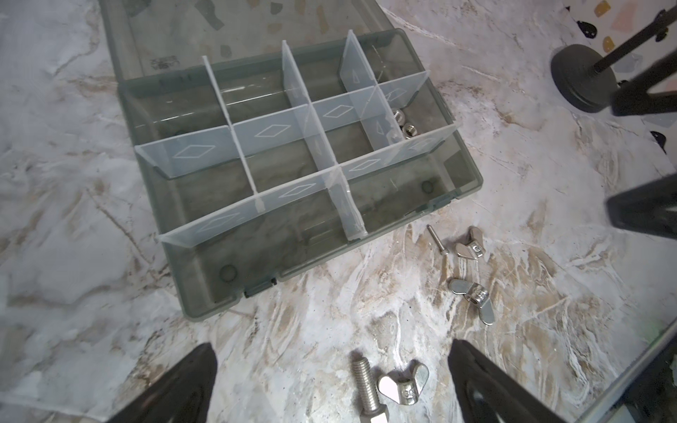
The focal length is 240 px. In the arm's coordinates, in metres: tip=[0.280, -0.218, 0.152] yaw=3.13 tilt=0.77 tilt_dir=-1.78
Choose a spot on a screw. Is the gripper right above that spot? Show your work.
Screw: at (443, 250)
Going straight down, the gripper lands at: (304, 322)
Error right in the picture ≈ 0.155 m
Error up in the picture ≈ 0.069 m
Picture right, in the arm's axes = (cos(yaw), sin(yaw)) = (cos(3.13), sin(3.13)) = (-1.000, 0.012)
Picture up, in the arm's axes = (-sin(yaw), cos(yaw)) = (-0.012, -1.000)
Move = error right × picture right + error up × picture up = 0.155 × (-1.000, 0.012) + 0.069 × (-0.012, -1.000) = (-0.156, -0.067) m
Goal = tip + move = (0.280, -0.218) + (-0.156, -0.067) = (0.124, -0.285) m
Distance to move = √((-0.156)² + (-0.067)²) = 0.170 m
Lined up (within 0.02 m)? 0.170 ≥ 0.02, so no
